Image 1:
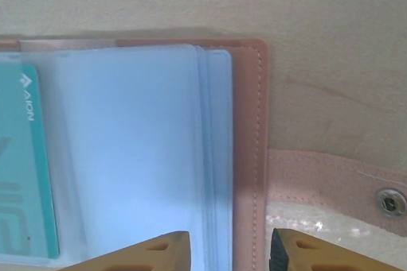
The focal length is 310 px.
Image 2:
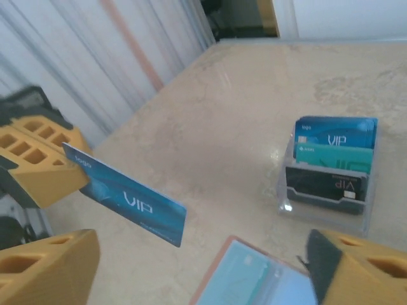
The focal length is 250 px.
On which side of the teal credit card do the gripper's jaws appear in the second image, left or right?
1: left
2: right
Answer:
1
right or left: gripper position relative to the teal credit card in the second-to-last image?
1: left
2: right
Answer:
2
